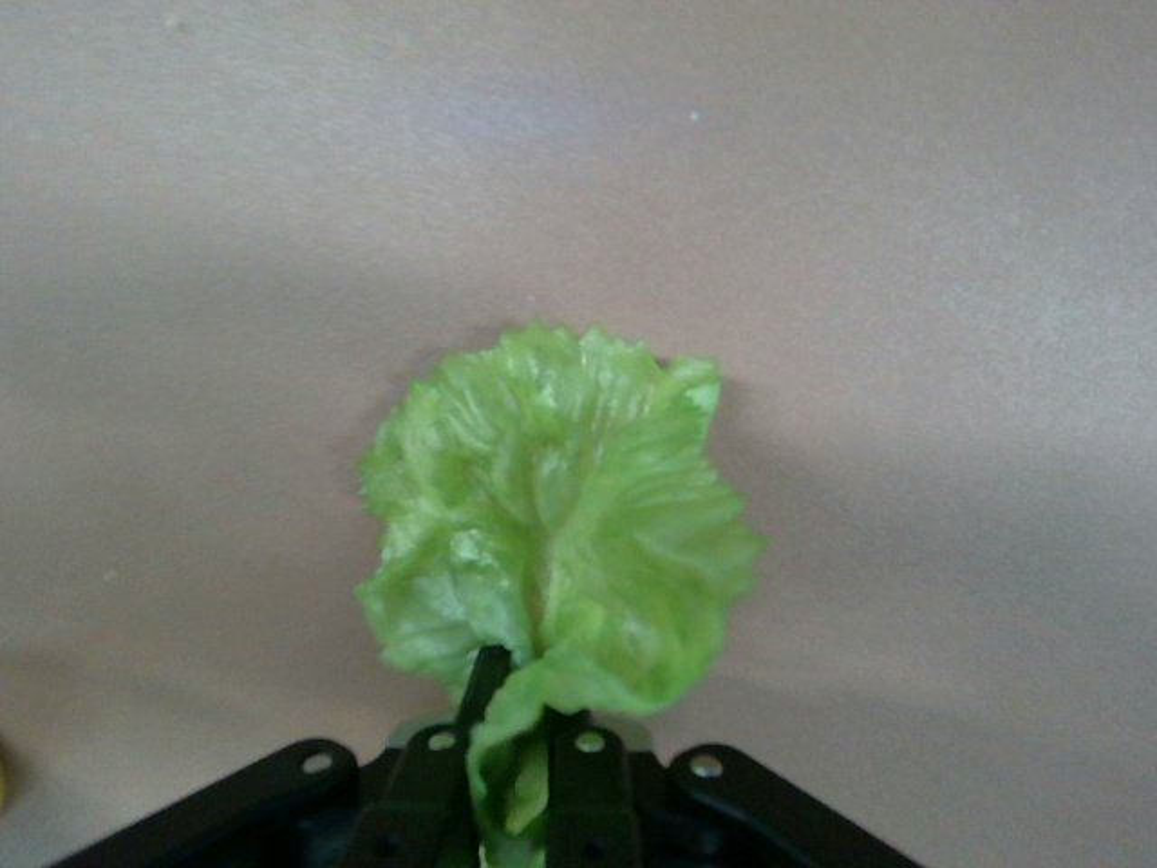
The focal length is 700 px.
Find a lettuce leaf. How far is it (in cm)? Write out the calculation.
Location: (561, 527)
Edges: (477, 350), (641, 715)
Span in pixels = sqrt((641 - 477)^2 + (715 - 350)^2) = 400 px
Real span: about 8.2 cm
Distance from the camera = focal length * real span / span in pixels = 700 * 8.2 / 400 = 14.3 cm
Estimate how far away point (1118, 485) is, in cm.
15.1
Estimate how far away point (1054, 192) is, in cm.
14.2
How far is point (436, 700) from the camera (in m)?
0.175
